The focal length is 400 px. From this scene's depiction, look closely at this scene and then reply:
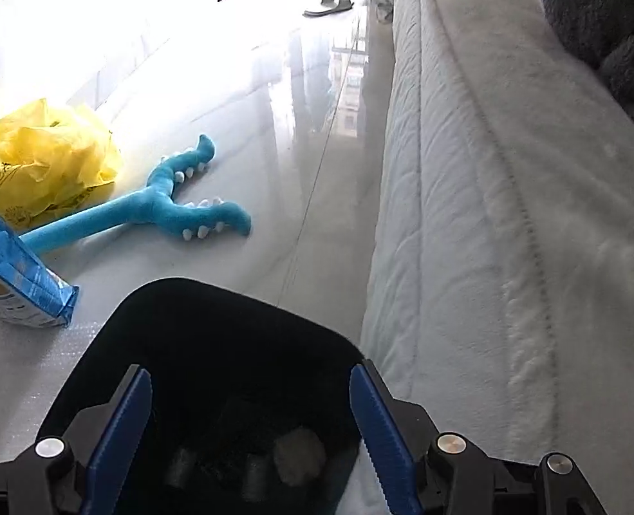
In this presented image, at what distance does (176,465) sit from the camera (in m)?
0.437

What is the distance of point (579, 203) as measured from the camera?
0.497ft

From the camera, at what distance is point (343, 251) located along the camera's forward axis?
2.241 ft

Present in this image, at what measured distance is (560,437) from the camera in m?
0.098

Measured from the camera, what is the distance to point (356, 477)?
184 millimetres

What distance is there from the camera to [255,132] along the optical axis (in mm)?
883

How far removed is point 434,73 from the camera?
30.4 cm

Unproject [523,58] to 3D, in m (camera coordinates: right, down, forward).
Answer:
(0.166, -0.150, 0.248)

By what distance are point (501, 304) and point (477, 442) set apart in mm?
53

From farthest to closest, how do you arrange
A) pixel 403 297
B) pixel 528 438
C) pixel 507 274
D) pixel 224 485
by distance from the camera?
pixel 224 485 → pixel 403 297 → pixel 507 274 → pixel 528 438

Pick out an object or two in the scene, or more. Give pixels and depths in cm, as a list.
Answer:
- crumpled white wad (300, 458): 45.1 cm
- teal plush toy (147, 211): 68.1 cm
- dark teal bin (200, 295): 30.7 cm
- yellow plastic bag (46, 158): 64.2 cm

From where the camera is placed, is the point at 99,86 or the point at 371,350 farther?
the point at 99,86

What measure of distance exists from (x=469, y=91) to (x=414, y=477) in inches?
9.33

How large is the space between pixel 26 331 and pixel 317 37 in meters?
1.230

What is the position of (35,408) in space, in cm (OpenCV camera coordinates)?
(-44.1, 24.6, 48.2)

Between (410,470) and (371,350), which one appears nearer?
(410,470)

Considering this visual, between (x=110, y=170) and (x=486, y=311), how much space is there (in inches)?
32.08

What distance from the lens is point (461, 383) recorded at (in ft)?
0.452
